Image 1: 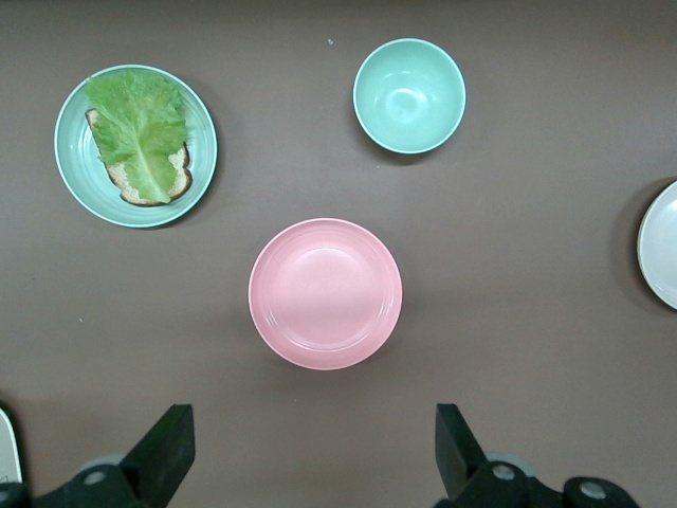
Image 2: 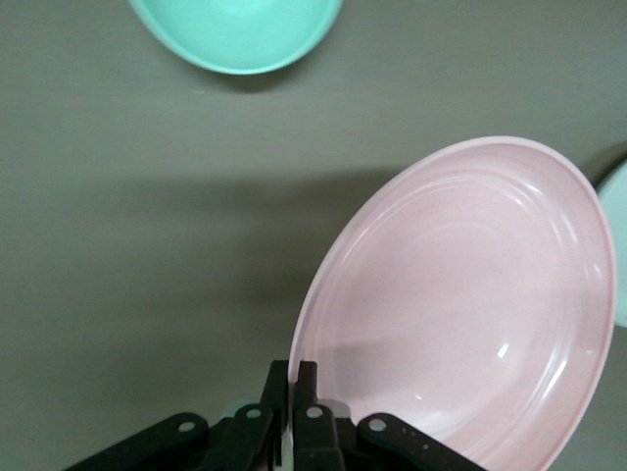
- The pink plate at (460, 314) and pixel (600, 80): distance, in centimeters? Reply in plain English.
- The straight-line distance between the pink plate at (460, 314) and pixel (600, 80) is 30.3 centimetres.
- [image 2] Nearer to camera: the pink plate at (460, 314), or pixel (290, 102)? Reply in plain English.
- Of the two, the pink plate at (460, 314) and pixel (290, 102), the one nearest the camera is the pink plate at (460, 314).
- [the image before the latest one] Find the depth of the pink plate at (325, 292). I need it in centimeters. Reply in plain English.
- In camera coordinates, the pink plate at (325, 292) has a depth of 54.9 centimetres.
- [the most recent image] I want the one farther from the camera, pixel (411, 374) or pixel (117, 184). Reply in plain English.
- Measured from the camera, the farther of pixel (411, 374) and pixel (117, 184) is pixel (117, 184).
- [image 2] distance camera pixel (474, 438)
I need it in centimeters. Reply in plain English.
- Pixel (474, 438) appears at a camera distance of 19.5 centimetres.
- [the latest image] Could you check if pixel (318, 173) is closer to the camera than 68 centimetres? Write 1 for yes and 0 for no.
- 1
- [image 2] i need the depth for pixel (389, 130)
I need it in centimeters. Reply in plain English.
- Pixel (389, 130) has a depth from the camera of 32.5 centimetres.
